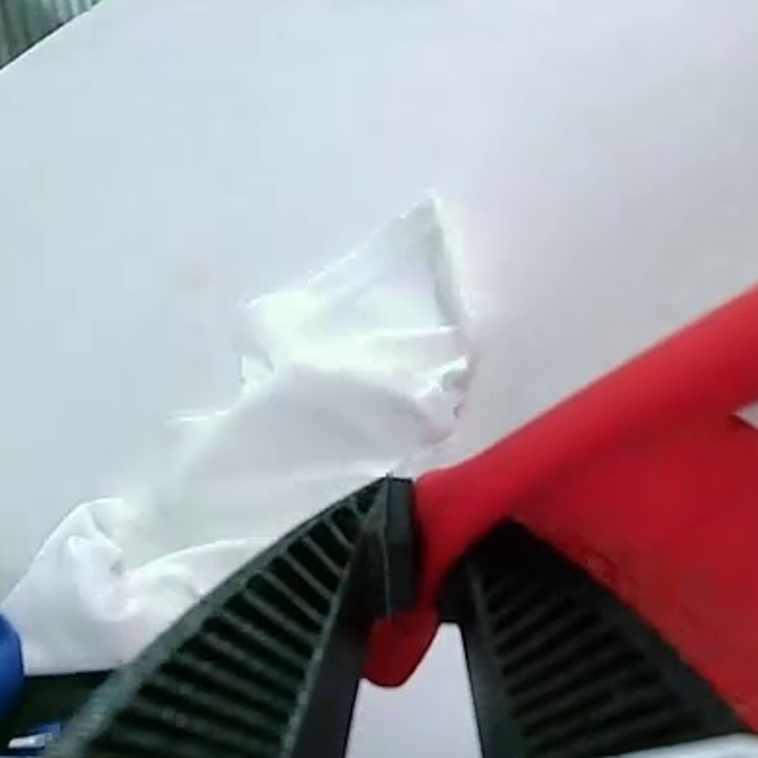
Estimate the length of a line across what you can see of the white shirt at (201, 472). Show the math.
Real size ≈ 20.3 cm
Opposite edges: (2, 610), (459, 295)
Size in pixels = √((459 - 2)² + (610 - 295)²) = 555 px
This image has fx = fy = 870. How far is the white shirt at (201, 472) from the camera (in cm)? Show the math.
Distance = focal length × real size / size in pixels = 870 × 20.3 / 555 = 31.8 cm
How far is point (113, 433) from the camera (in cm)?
39.7
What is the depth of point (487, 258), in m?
0.340
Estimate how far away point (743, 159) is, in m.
0.309
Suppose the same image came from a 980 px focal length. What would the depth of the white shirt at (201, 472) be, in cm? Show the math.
Distance = focal length × real size / size in pixels = 980 × 20.3 / 555 = 35.8 cm
